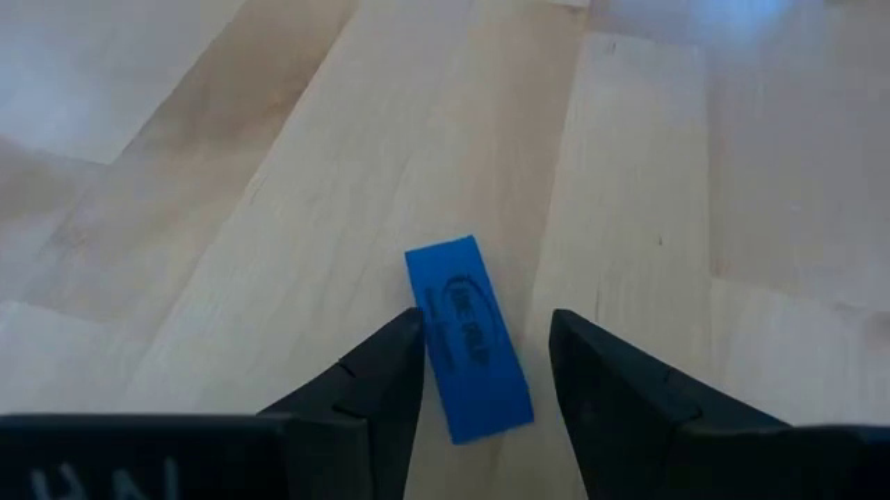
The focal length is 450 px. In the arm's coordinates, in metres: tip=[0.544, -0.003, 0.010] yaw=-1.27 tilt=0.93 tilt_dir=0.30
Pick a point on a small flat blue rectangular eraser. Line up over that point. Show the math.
Small flat blue rectangular eraser: at (467, 340)
Going straight down, the gripper lands at: (489, 337)
Gap right in the image ≈ -0.005 m
Gap up in the image ≈ 0.000 m
Image right, in the arm's axes = (cos(yaw), sin(yaw)) = (cos(-1.27), sin(-1.27)) = (0.296, -0.955)
Image up, in the arm's axes = (-sin(yaw), cos(yaw)) = (0.955, 0.296)
Move = gap right × image right + gap up × image up = -0.005 × (0.296, -0.955) + 0.000 × (0.955, 0.296) = (-0.001, 0.005) m
Target = tip + move = (0.544, -0.003) + (-0.001, 0.005) = (0.543, 0.002) m
Distance to move = √((-0.001)² + 0.005²) = 0.005 m
Lined up already (within 0.02 m)? 0.005 < 0.02, so yes
